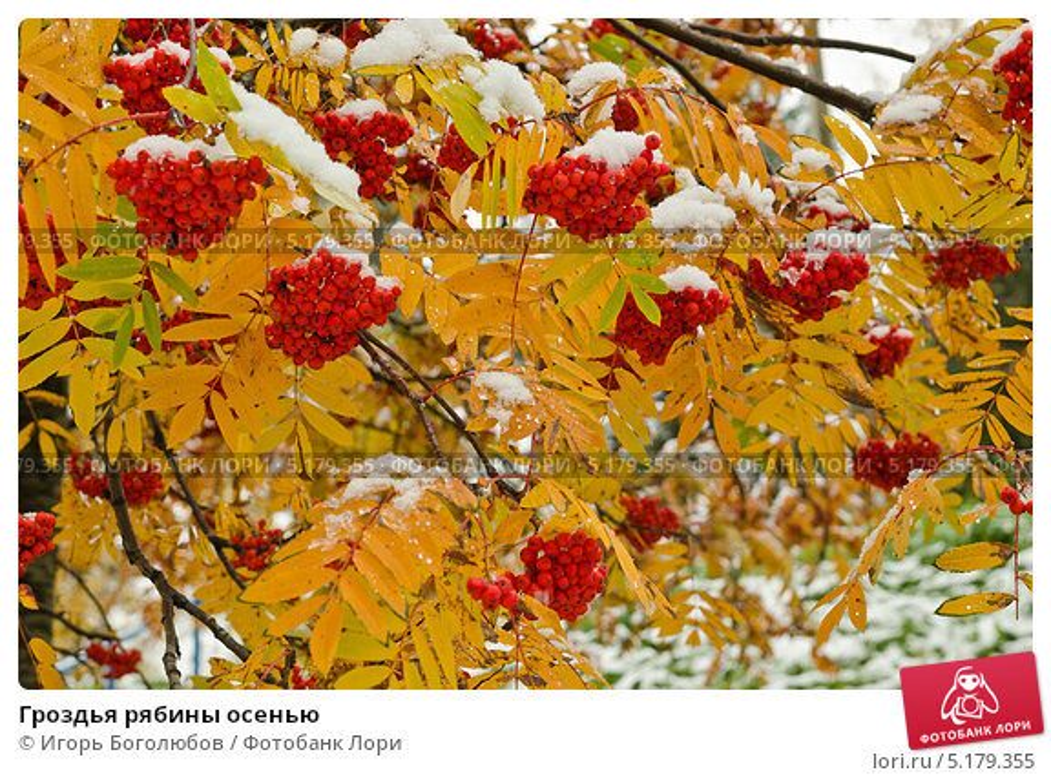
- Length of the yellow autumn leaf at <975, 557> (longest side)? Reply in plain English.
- It's 6cm long.
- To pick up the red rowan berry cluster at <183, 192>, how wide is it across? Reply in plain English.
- I'd estimate 9cm.
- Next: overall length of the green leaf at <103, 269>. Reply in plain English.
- Roughly 5cm at its longest.
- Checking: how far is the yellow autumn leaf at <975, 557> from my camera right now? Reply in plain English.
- About 82cm.
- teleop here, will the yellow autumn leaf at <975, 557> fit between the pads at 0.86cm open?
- Nope.
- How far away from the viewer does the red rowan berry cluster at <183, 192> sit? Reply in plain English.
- It's 68cm away.
